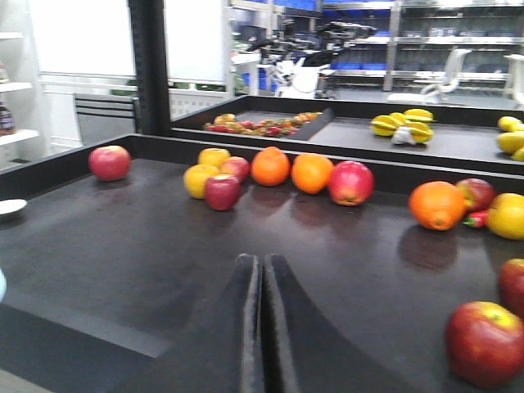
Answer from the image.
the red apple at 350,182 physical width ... 9.4 centimetres
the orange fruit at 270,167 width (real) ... 9.4 centimetres
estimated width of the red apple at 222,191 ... 7.2 centimetres
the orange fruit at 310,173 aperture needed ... 8.9 centimetres
